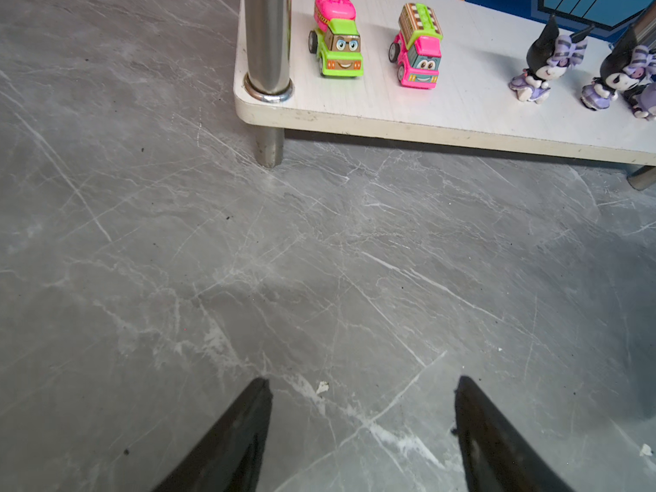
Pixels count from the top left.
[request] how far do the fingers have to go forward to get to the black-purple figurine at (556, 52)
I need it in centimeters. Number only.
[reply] 20.2
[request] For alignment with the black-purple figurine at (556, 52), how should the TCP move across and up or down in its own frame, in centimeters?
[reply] 15.3 to the right, then 10.1 up
